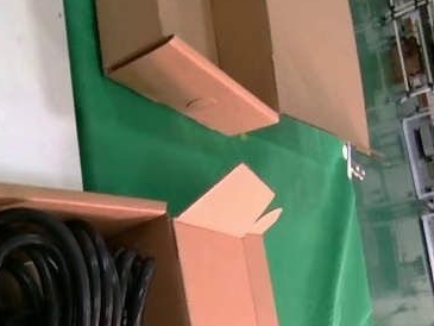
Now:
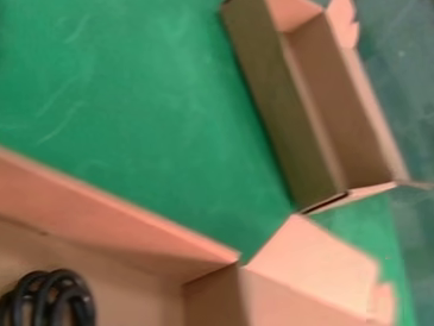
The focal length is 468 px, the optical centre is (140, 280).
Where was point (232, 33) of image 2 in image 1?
out of view
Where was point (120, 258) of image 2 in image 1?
out of view
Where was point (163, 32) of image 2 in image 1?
out of view
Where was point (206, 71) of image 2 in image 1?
out of view
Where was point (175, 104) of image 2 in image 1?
out of view
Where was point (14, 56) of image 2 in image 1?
out of view
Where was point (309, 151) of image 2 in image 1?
out of view
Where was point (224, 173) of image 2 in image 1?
out of view
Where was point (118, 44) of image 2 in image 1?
out of view
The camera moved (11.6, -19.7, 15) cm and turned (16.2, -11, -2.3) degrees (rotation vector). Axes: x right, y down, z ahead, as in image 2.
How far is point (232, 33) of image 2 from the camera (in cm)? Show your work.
Match in image 1: out of view, so can't triangulate
Depth by eye ≈ 51.2 cm
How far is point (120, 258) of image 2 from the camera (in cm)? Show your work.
Match in image 1: out of view, so can't triangulate
Depth by eye ≈ 30.0 cm
